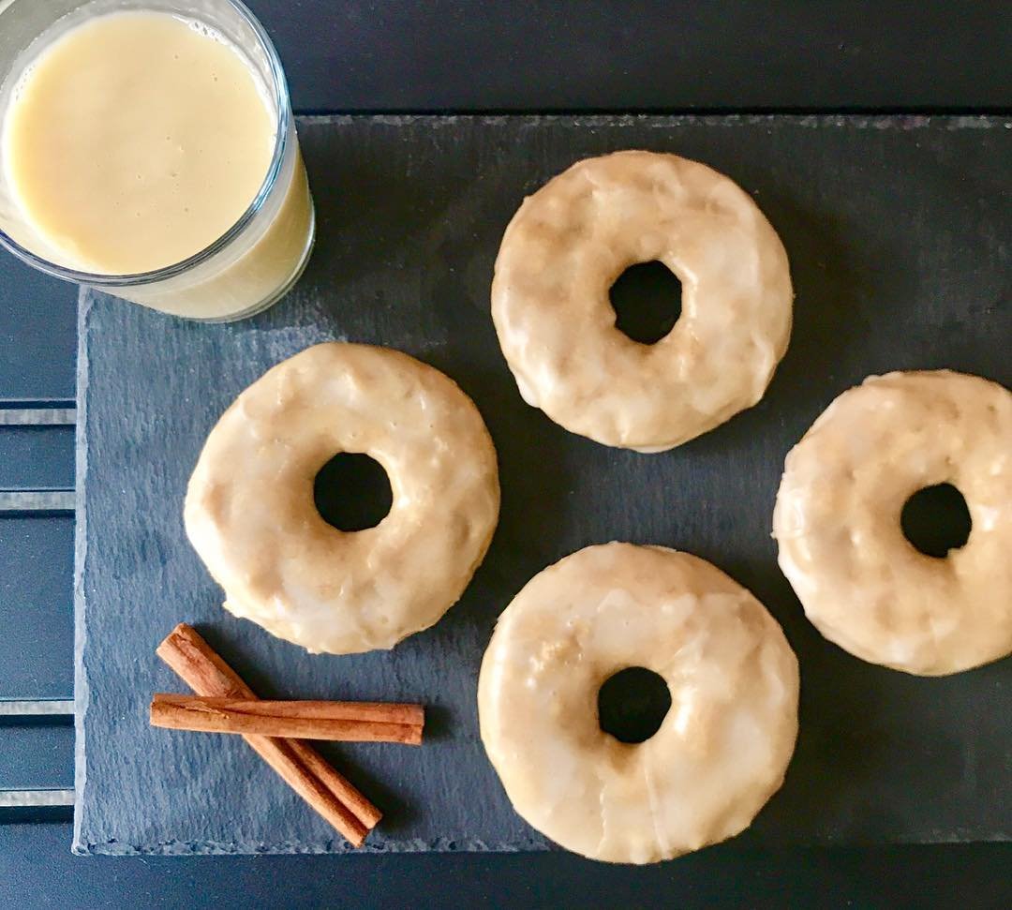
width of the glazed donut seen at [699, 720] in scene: 3.3 inches.
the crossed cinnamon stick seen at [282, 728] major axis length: 2.9 inches.
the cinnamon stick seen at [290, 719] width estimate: 0.4 inches.
